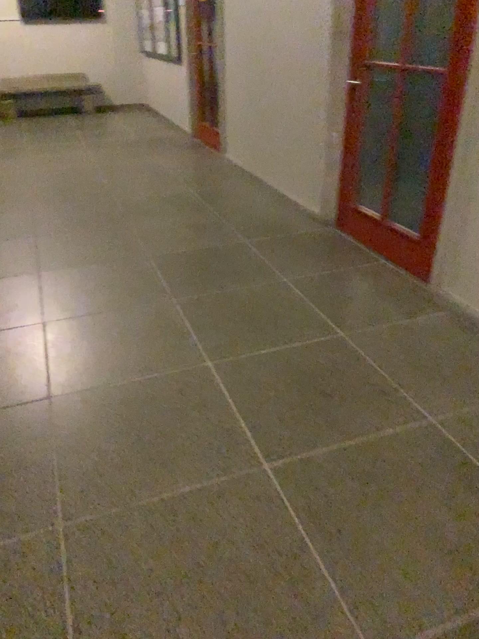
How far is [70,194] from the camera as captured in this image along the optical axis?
4727mm

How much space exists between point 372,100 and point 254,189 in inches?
67.5

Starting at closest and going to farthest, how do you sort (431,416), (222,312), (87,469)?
1. (87,469)
2. (431,416)
3. (222,312)

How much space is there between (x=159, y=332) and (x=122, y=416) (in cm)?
65

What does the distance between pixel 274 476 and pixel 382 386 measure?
69 centimetres

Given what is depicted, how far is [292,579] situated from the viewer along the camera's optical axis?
1462mm

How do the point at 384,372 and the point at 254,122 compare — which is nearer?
the point at 384,372

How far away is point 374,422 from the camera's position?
2033 millimetres

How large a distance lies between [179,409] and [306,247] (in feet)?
6.00

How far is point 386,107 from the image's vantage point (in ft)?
10.0

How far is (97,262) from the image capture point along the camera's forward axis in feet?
11.2

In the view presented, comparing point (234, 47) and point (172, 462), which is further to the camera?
point (234, 47)

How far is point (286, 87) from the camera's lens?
4098mm

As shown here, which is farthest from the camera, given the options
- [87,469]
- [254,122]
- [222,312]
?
[254,122]

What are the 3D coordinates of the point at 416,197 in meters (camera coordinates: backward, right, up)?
(-2.99, 1.01, 0.65)

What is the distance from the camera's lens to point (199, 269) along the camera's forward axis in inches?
129

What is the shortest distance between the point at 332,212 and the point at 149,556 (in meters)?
2.94

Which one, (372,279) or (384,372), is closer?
(384,372)

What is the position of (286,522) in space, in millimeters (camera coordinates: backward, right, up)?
(-1634, 150, -646)

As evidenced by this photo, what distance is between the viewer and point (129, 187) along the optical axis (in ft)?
16.0

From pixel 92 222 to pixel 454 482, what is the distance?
3.23 m

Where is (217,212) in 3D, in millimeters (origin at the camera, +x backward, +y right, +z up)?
(-4234, -172, 803)

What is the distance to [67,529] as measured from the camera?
1.62 m
